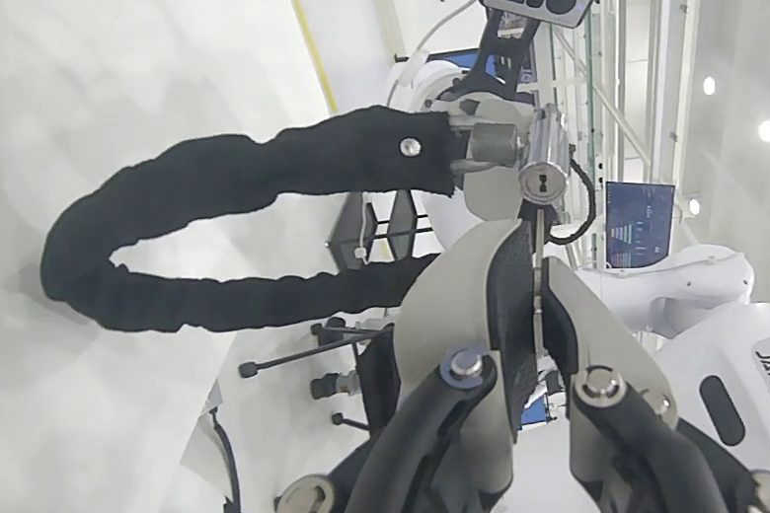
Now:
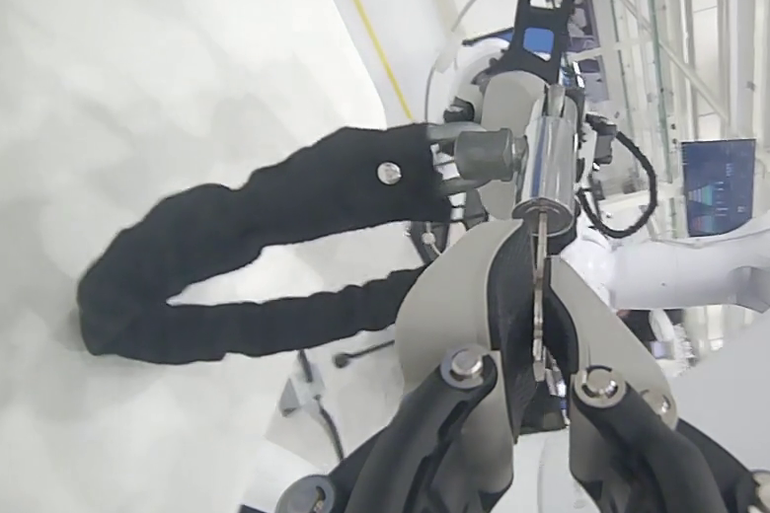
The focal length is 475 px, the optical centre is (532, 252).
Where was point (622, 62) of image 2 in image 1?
[558, 99]
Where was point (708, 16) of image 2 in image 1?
[639, 67]
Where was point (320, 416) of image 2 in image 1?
[213, 431]
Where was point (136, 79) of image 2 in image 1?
[102, 50]
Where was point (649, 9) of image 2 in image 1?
[585, 53]
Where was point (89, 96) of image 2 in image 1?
[56, 59]
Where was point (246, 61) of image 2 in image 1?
[206, 47]
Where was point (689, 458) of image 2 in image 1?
on the gripper
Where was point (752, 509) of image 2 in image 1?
on the gripper
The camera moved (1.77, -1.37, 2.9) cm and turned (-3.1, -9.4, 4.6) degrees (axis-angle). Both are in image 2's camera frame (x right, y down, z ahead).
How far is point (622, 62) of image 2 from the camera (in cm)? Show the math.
In image 1: (558, 99)
Lens distortion: small
Without the rotation = (558, 99) rotated by (3.1, 9.4, -4.6) degrees = (625, 62)
Disparity in x = 625 - 622 = 3 px, too small to triangulate
Estimated depth ~ 456.3 cm
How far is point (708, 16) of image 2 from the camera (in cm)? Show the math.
In image 1: (639, 67)
Lens distortion: small
Without the rotation = (639, 67) rotated by (3.1, 9.4, -4.6) degrees = (711, 14)
Disparity in x = 711 - 708 = 3 px, too small to triangulate
Estimated depth ~ 410.0 cm
